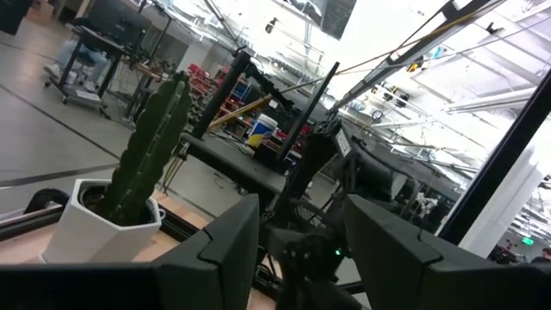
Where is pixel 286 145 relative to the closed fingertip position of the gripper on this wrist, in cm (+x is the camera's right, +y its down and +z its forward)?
(2.6, -7.2, 116.6)

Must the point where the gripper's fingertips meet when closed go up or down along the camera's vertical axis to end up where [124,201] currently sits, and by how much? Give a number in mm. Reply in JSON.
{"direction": "down", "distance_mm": 45}

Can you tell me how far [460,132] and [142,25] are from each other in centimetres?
454.2

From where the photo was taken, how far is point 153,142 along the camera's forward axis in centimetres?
39.0

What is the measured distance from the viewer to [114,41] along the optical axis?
358.5 cm

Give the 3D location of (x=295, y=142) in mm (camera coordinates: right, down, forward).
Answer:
(79, -68, 1267)

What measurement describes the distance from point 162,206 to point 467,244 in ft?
11.980

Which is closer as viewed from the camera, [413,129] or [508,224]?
[508,224]

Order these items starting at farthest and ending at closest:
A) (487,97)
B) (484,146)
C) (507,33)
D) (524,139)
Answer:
(484,146)
(487,97)
(507,33)
(524,139)

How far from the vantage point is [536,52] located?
239.2 centimetres

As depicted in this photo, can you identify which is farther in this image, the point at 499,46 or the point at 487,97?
the point at 487,97

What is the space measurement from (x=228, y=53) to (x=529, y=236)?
504.7 centimetres

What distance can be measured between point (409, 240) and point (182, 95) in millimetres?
381

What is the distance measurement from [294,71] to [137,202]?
4.308 m

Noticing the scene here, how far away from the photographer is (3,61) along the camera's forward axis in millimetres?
3614

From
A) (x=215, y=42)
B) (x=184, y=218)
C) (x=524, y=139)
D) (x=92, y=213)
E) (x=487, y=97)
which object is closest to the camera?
(x=92, y=213)

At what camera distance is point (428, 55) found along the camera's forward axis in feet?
10.676

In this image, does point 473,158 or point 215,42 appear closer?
point 473,158

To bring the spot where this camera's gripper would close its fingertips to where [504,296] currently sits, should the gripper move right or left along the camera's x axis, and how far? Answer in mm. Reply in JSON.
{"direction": "right", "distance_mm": 23}

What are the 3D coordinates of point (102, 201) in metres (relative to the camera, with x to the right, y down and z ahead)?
(-0.251, 0.064, 0.395)

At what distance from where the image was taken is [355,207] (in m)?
0.093

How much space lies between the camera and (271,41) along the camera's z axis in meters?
4.398

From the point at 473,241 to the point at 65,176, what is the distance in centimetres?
415.8

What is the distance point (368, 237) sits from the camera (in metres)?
0.084

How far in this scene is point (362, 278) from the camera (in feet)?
0.291

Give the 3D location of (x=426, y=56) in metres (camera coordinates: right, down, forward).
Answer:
(1.764, -1.202, 3.289)

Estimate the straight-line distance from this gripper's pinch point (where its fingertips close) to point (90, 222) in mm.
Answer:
394
